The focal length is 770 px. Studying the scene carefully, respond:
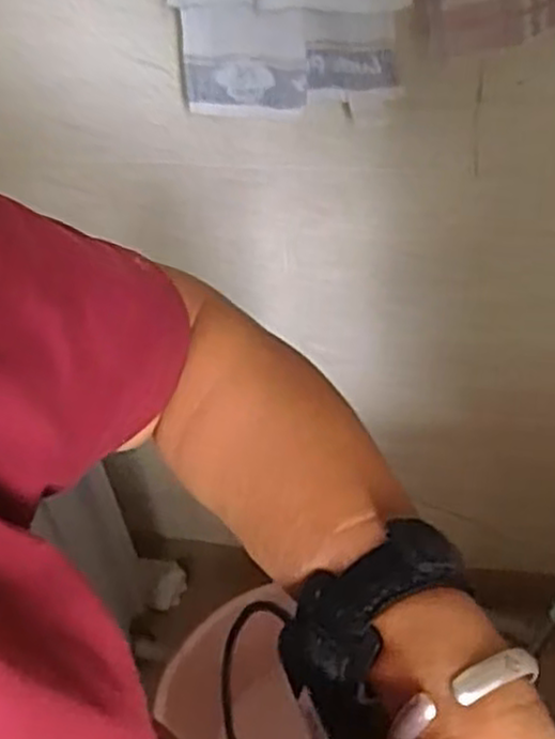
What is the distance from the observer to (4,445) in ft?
0.790

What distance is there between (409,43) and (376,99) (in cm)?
6.2

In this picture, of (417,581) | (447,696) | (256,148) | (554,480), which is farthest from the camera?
(554,480)

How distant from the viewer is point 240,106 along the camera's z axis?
71.3 cm

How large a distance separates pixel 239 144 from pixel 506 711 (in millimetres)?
655

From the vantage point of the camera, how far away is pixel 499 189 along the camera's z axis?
803 mm

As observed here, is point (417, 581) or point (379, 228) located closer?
point (417, 581)

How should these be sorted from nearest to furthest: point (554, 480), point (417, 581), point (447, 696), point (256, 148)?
point (447, 696) < point (417, 581) < point (256, 148) < point (554, 480)

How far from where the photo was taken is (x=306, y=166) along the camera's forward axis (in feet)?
2.595

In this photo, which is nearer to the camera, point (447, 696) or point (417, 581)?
point (447, 696)

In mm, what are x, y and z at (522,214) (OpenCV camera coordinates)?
(268, -170, 822)

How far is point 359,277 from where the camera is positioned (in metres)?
0.911

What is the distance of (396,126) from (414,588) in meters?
0.600

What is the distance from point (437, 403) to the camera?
1.077m

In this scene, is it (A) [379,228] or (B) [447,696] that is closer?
(B) [447,696]

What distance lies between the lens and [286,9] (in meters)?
0.629

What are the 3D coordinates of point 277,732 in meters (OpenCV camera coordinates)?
(0.001, 0.249, 0.555)

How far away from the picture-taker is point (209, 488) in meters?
0.317

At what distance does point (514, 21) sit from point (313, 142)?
0.764 feet

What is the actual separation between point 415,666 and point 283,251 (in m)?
0.697

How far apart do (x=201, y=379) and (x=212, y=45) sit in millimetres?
466

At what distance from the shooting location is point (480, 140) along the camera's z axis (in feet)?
2.490

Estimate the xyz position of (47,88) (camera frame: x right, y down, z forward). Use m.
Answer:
(-0.236, -0.290, 0.782)
